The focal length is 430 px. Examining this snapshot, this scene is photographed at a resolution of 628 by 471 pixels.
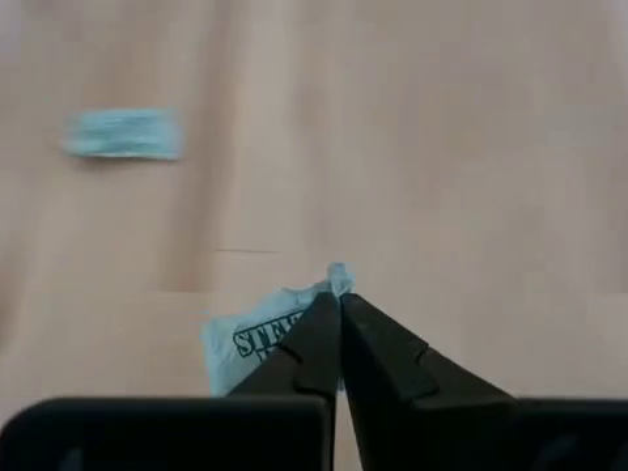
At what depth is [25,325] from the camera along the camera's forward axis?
193mm

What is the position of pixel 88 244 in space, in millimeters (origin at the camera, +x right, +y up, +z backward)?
(-115, -4, -208)

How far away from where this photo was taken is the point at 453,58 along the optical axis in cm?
25.8

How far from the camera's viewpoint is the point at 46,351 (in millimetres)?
188

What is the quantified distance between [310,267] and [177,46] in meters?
0.164

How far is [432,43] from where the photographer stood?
0.262m

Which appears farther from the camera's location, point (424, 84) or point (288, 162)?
point (424, 84)

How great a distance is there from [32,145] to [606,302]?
309 mm

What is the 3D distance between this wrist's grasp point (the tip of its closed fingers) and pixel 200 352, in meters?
0.105

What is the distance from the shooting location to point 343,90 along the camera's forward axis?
24.7 centimetres

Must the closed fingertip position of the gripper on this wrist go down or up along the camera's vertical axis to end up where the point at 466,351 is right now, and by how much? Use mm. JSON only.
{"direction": "down", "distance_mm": 34}

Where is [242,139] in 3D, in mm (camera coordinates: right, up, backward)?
(-40, 53, -234)

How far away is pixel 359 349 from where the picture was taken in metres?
0.082

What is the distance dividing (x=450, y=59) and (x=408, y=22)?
0.037m

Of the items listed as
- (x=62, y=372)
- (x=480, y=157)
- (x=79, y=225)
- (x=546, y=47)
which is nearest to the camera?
(x=62, y=372)

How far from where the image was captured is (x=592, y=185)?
0.228 m

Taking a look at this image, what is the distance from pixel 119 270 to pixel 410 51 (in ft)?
0.684

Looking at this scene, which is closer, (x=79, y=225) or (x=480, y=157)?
(x=79, y=225)

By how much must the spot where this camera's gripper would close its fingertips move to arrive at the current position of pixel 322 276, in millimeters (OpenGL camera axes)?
(-2, -1, -96)

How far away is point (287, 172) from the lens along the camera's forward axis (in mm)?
227

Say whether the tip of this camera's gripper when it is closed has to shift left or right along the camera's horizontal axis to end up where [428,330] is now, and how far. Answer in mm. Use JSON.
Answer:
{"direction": "right", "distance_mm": 47}

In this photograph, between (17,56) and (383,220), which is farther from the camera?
(17,56)

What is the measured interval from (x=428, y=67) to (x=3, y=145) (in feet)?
0.819

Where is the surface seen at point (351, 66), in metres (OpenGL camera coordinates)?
(0.022, 0.101, -0.254)

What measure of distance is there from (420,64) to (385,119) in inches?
1.83

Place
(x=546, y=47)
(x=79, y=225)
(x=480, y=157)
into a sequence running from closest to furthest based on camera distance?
(x=79, y=225), (x=480, y=157), (x=546, y=47)

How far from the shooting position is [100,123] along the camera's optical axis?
0.760 feet
